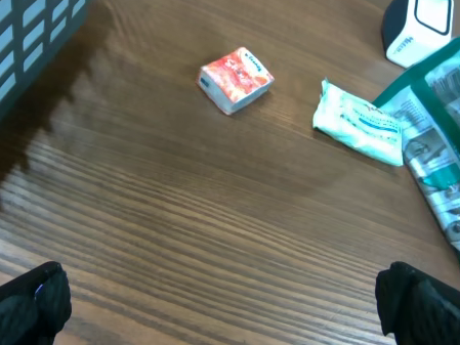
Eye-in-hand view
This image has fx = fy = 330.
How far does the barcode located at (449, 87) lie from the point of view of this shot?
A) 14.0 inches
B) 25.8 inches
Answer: A
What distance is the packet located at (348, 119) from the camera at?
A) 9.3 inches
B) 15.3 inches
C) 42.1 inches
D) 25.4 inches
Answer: B
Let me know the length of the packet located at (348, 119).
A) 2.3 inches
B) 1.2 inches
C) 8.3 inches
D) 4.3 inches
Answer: D
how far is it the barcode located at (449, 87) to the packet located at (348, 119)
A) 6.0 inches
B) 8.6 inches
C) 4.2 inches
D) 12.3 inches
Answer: C
